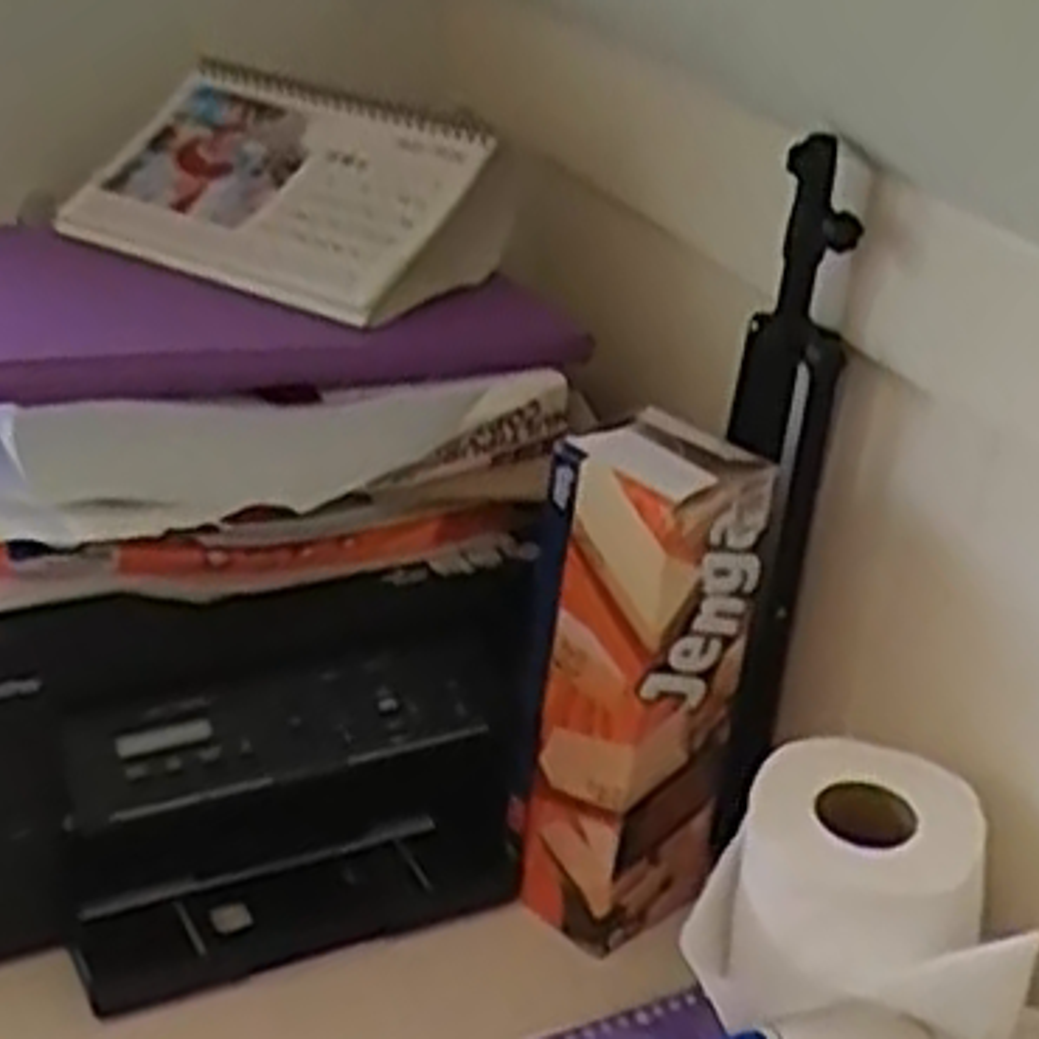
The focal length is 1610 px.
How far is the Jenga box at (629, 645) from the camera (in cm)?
82.7
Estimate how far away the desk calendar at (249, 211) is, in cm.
94.3
